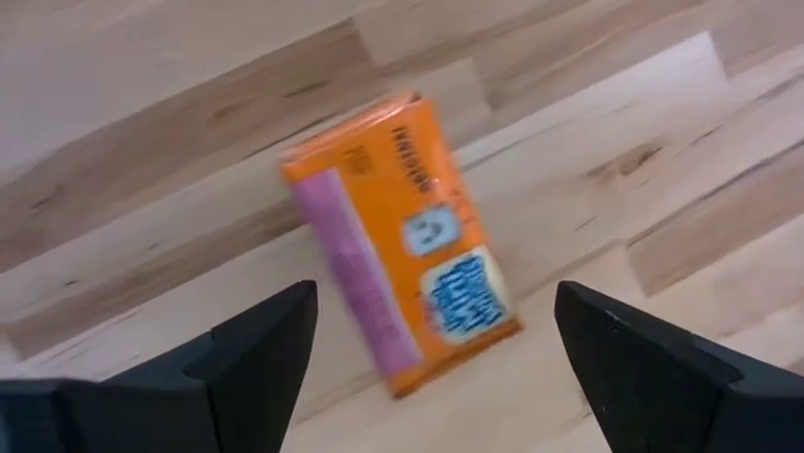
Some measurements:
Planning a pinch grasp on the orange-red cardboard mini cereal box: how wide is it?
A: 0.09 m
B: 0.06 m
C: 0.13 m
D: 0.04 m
D
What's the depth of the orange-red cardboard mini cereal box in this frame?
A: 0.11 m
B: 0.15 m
A
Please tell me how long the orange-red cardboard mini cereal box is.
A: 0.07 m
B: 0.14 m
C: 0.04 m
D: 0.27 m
A
